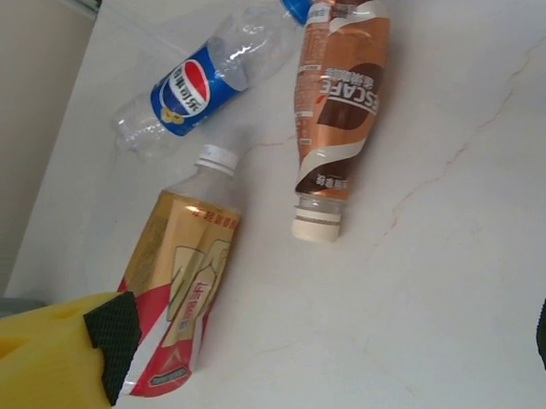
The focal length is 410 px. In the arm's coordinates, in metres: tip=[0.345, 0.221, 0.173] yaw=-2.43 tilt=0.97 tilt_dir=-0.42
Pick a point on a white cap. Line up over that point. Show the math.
White cap: pixel (214, 157)
Spot straight below the gripper: (492, 324)
Offset right in the picture ≈ -0.183 m
Offset up in the picture ≈ 0.123 m
Picture right, in the arm's axes = (cos(yaw), sin(yaw)) = (cos(-2.43), sin(-2.43)) = (-0.757, -0.653)
Picture up, in the arm's axes = (-sin(yaw), cos(yaw)) = (0.653, -0.757)
Move = offset right × picture right + offset up × picture up = -0.183 × (-0.757, -0.653) + 0.123 × (0.653, -0.757) = (0.219, 0.026) m
New position = tip + move = (0.345, 0.221) + (0.219, 0.026) = (0.564, 0.247) m
Distance to move = √(0.219² + 0.026²) = 0.221 m
Lined up to begin with (within 0.02 m)? 0.221 ≥ 0.02, so no
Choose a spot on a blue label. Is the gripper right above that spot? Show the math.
Blue label: pixel (194, 90)
Spot straight below the gripper: (492, 324)
Offset right in the picture ≈ -0.212 m
Offset up in the picture ≈ 0.188 m
Picture right, in the arm's axes = (cos(yaw), sin(yaw)) = (cos(-2.43), sin(-2.43)) = (-0.757, -0.653)
Picture up, in the arm's axes = (-sin(yaw), cos(yaw)) = (0.653, -0.757)
Move = offset right × picture right + offset up × picture up = -0.212 × (-0.757, -0.653) + 0.188 × (0.653, -0.757) = (0.283, -0.004) m
New position = tip + move = (0.345, 0.221) + (0.283, -0.004) = (0.628, 0.217) m
Distance to move = √(0.283² + (-0.004)²) = 0.283 m
Lined up (within 0.02 m)? 0.283 ≥ 0.02, so no
